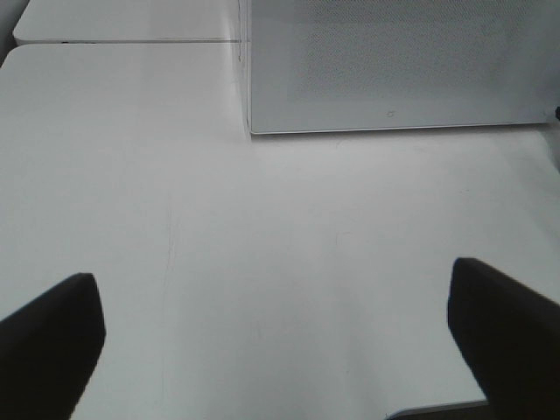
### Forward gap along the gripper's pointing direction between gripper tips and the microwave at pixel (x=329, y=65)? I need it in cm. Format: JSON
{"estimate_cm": 38.5}

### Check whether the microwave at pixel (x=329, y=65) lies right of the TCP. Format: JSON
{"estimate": true}

